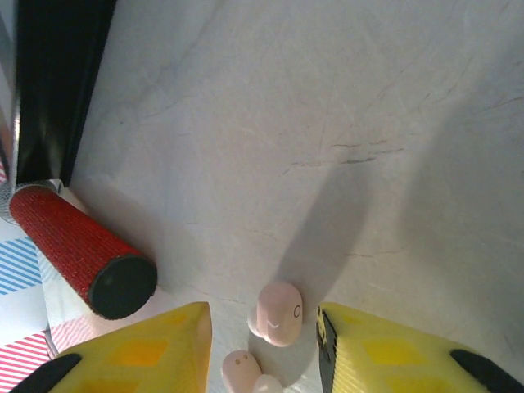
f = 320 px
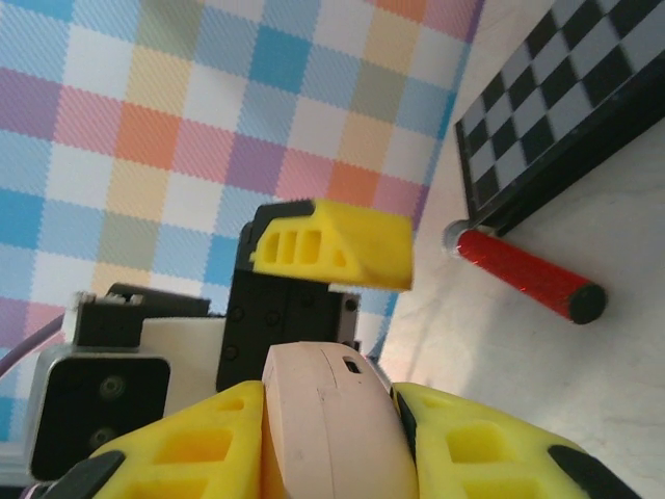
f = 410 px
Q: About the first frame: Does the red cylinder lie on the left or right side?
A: left
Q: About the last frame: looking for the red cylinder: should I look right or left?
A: right
